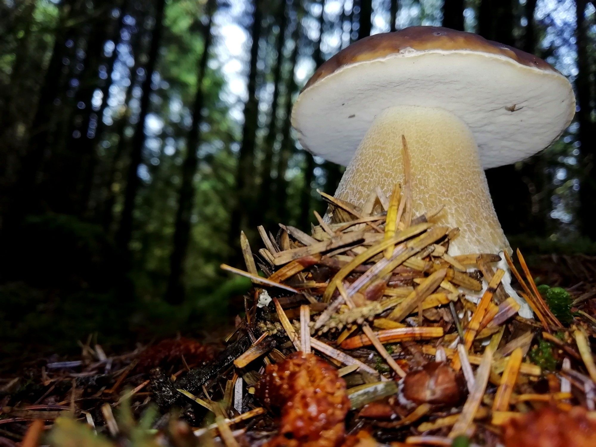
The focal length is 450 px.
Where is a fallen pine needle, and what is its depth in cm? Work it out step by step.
Location: (473, 396)
Edges: (452, 438), (491, 351)
Span in pixels = √((491 − 452)² + (438 − 351)²) = 95 px
Physical span ≈ 1.9 cm
Depth = focal length × physical span ÷ span in pixels = 450 × 1.9 ÷ 95 = 9.0 cm
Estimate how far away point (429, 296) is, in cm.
11.9
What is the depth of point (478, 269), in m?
0.132
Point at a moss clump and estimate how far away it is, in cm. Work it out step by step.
Location: (558, 302)
Edges: (544, 284), (572, 322)
Span in pixels = √((572 − 544)² + (322 − 284)²) = 47 px
Physical span ≈ 1.4 cm
Depth = focal length × physical span ÷ span in pixels = 450 × 1.4 ÷ 47 = 13.4 cm
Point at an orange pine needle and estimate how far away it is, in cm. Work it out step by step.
Location: (507, 381)
Edges: (497, 411), (519, 347)
Span in pixels = √((519 − 497)² + (411 − 347)²) = 68 px
Physical span ≈ 1.4 cm
Depth = focal length × physical span ÷ span in pixels = 450 × 1.4 ÷ 68 = 9.3 cm
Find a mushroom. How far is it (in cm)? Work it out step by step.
Location: (434, 121)
Edges: (296, 102), (556, 138)
Span in pixels = √((556 − 296)² + (138 − 102)²) = 262 px
Physical span ≈ 9.2 cm
Depth = focal length × physical span ÷ span in pixels = 450 × 9.2 ÷ 262 = 15.8 cm
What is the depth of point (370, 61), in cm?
13.3
